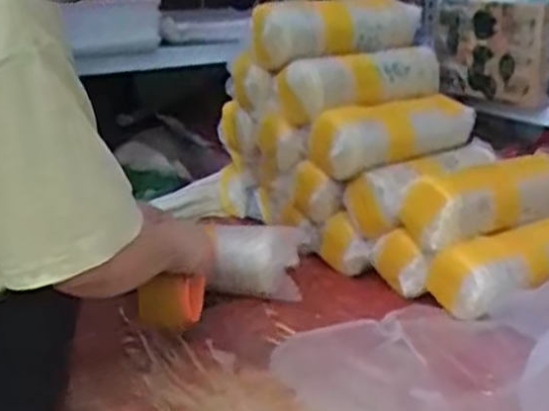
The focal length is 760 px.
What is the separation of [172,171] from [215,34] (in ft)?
0.87

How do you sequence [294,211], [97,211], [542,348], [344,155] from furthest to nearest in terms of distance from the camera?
1. [294,211]
2. [344,155]
3. [542,348]
4. [97,211]

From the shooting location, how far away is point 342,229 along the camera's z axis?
108.0 cm

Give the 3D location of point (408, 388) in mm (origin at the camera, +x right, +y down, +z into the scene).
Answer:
(133, 183, 760)

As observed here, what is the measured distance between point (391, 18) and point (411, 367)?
57.2 cm

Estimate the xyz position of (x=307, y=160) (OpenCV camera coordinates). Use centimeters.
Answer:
(4.6, -6.3, 106.7)

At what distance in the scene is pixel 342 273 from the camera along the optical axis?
109.5 cm

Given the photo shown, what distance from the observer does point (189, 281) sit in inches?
34.23

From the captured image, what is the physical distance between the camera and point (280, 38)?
106.6 centimetres

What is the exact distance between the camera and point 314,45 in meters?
1.09

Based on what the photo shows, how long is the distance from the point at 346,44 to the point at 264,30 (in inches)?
5.40

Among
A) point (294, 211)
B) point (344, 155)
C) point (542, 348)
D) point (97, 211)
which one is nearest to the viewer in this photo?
point (97, 211)

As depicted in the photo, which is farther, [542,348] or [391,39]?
[391,39]

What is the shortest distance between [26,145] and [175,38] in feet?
2.25

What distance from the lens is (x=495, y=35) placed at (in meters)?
1.20

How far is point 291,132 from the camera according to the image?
3.583 ft

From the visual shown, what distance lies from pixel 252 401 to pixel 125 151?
0.80 metres

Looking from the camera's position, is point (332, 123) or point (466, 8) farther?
point (466, 8)

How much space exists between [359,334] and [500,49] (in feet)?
1.93

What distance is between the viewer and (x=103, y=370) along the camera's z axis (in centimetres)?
80.8

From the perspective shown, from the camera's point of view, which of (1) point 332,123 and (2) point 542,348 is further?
(1) point 332,123

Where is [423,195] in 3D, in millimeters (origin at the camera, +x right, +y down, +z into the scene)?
(188, -13, 962)

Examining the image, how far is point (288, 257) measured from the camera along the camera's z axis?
1.00 meters
